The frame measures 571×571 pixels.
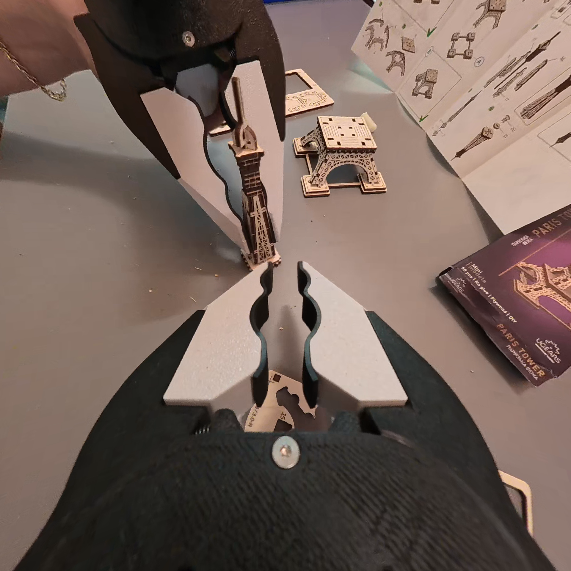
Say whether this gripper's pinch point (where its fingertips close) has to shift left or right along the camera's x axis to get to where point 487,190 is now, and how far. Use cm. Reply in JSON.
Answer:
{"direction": "right", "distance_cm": 19.6}

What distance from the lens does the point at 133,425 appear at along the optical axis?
58 mm

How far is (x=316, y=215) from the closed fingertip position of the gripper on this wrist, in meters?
0.09

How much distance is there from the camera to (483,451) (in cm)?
5.4

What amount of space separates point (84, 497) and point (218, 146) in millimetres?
290

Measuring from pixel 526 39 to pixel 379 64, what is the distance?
0.16 meters

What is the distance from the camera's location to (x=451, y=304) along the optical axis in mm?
191

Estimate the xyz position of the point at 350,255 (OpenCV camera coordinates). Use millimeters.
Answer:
(56, -26, 208)

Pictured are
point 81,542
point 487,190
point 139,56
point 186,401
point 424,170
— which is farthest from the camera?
point 424,170

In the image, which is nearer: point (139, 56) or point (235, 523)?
point (235, 523)

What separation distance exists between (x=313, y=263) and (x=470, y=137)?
21.8 cm

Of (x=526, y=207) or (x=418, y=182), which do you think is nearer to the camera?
(x=526, y=207)

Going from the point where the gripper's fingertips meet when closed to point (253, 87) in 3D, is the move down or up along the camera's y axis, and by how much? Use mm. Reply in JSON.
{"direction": "up", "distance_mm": 97}

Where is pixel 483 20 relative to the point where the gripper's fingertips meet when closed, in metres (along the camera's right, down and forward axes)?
(0.200, -0.254, 0.090)

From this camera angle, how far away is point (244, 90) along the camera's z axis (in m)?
0.13

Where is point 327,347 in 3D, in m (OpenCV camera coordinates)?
(0.014, 0.020, 0.079)

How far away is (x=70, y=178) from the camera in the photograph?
0.754 feet

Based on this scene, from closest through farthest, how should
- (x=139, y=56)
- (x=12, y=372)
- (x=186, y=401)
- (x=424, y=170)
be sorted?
1. (x=186, y=401)
2. (x=139, y=56)
3. (x=12, y=372)
4. (x=424, y=170)

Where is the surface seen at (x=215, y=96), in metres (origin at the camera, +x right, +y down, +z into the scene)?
(-0.046, -0.124, 0.157)

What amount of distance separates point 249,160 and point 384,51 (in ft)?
1.10

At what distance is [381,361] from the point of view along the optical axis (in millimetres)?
74

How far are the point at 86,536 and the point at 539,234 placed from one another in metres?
0.31

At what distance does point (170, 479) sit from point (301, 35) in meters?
0.56

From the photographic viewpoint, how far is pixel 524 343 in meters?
0.16

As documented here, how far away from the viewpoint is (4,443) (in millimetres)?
138

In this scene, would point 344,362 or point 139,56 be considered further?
point 139,56

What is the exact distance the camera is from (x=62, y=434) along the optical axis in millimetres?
141
